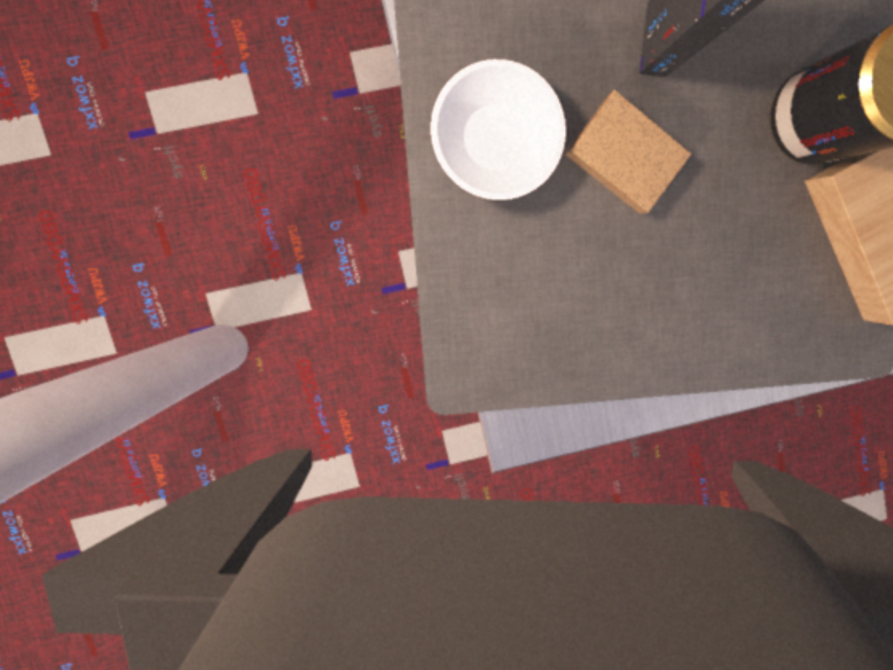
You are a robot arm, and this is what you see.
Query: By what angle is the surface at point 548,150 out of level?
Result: 55°
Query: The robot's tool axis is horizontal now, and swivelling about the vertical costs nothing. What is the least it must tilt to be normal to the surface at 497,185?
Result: 36°
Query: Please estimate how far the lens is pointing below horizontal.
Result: 81°
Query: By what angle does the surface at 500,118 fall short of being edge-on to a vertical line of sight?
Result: 90°
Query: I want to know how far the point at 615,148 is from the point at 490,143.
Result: 9 cm
